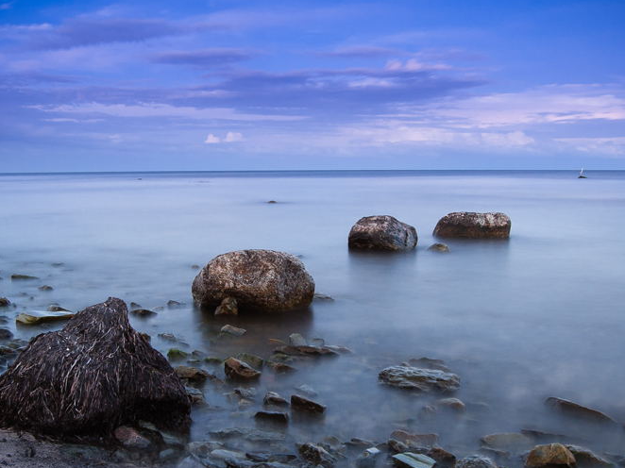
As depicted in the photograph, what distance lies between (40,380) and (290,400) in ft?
6.52

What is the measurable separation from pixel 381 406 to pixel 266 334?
98.8 inches

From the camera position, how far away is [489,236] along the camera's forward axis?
16214 millimetres

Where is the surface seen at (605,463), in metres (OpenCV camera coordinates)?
(2.07, 1.63, 3.88)

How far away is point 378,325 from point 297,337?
4.35 ft

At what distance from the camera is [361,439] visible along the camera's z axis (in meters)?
4.20

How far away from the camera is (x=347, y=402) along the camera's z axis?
491cm

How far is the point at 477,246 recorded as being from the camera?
1484cm

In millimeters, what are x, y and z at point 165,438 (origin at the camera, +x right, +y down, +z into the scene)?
(-1096, 1531, 4152)

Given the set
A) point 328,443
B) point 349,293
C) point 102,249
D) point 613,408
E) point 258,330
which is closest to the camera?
point 328,443

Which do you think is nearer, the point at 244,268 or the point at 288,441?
the point at 288,441

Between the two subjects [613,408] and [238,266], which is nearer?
[613,408]

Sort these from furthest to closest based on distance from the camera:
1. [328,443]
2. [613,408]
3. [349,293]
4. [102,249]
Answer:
[102,249], [349,293], [613,408], [328,443]

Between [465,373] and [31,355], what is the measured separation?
4.03 metres

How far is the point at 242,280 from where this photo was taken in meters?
7.91

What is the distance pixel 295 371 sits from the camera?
5.68 meters

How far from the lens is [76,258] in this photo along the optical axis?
13.3 m

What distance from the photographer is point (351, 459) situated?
389 cm

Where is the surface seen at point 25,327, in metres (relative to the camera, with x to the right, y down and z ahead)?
(-3.58, 1.18, 7.04)

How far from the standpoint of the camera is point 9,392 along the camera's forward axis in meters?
4.20

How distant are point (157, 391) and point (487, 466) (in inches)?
99.1

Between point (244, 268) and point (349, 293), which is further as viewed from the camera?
point (349, 293)

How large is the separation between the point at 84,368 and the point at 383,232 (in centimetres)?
1012
